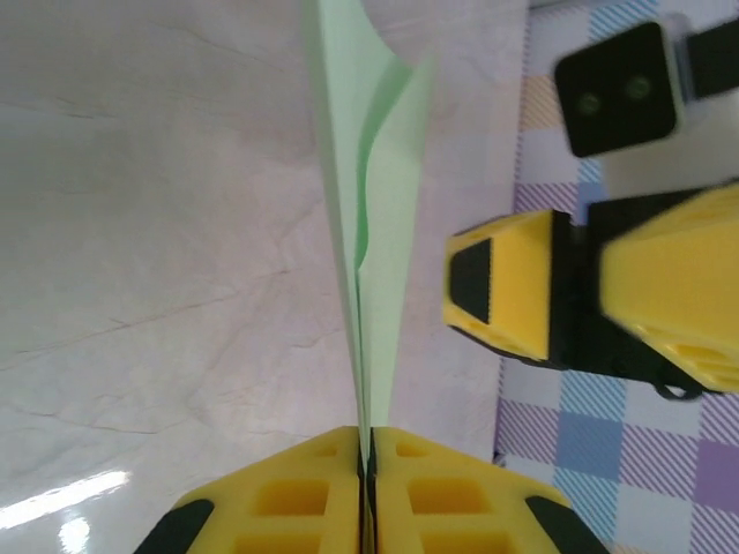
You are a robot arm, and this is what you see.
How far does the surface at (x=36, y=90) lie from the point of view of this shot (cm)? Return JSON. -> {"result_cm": 15.0}
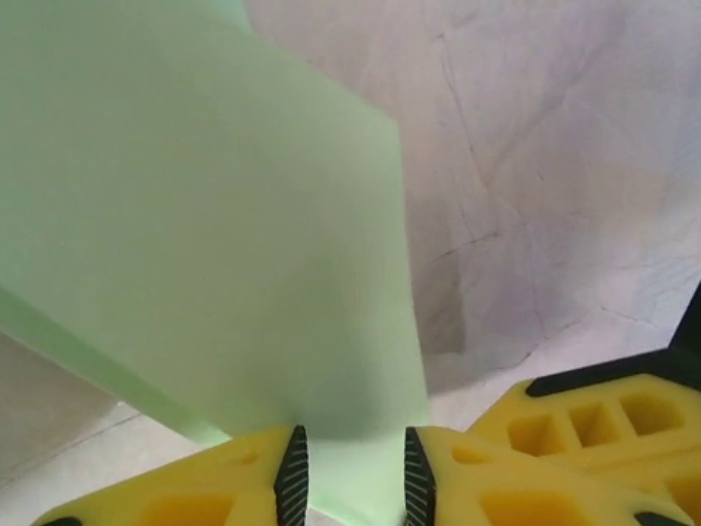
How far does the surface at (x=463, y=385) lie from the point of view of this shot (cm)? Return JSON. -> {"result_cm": 17.0}
